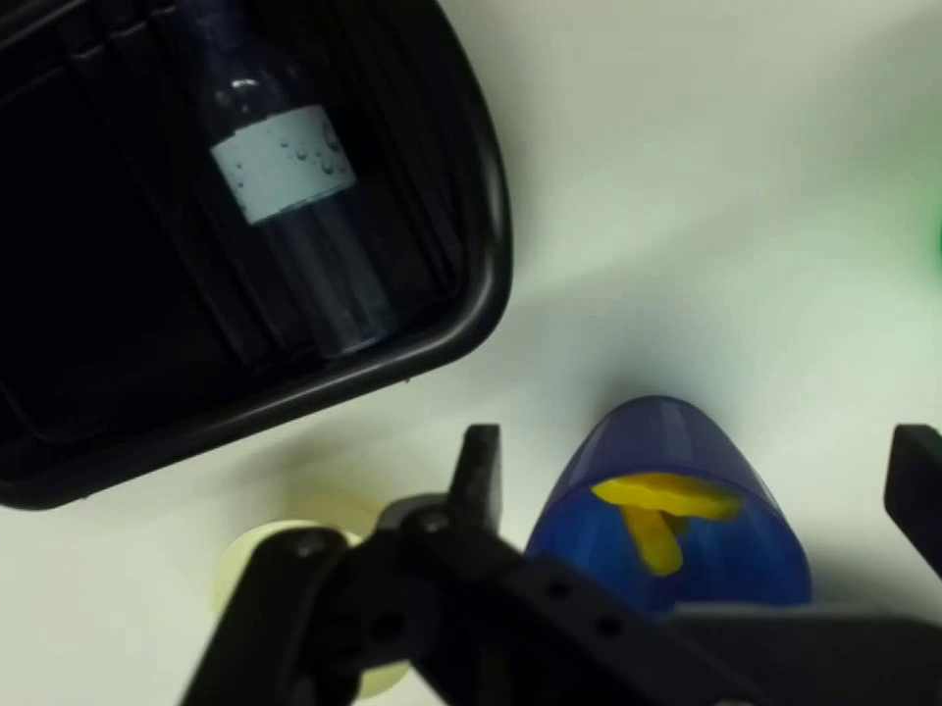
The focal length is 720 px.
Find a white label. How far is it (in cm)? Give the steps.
Location: (286, 161)
Opposite edges: (228, 187), (338, 138)
Size in pixels = sqrt((338 - 228)^2 + (187 - 138)^2) = 120 px
Actual size ≈ 3.6 cm
Distance from the camera = focal length * actual size / size in pixels = 720 * 3.6 / 120 = 21.6 cm
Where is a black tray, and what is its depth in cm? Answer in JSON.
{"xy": [50, 275], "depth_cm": 27.2}
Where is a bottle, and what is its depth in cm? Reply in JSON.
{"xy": [324, 265], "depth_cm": 23.0}
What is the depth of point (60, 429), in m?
0.30
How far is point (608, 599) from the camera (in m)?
0.09
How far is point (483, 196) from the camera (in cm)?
22.0
